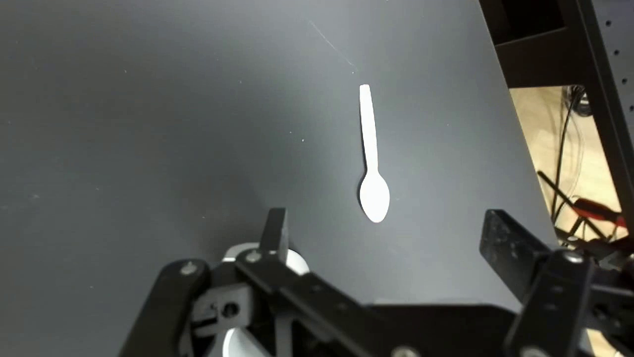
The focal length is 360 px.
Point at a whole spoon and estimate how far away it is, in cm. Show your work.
Position in the image: (370, 158)
Edges: (365, 84), (376, 222)
Size in pixels = √((376 − 365)² + (222 − 84)²) = 138 px
Physical size ≈ 15.0 cm
Depth = focal length × physical size ÷ size in pixels = 360 × 15.0 ÷ 138 = 39.1 cm
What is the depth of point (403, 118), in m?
0.388
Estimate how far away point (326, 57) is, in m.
0.370
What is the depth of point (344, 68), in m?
0.373
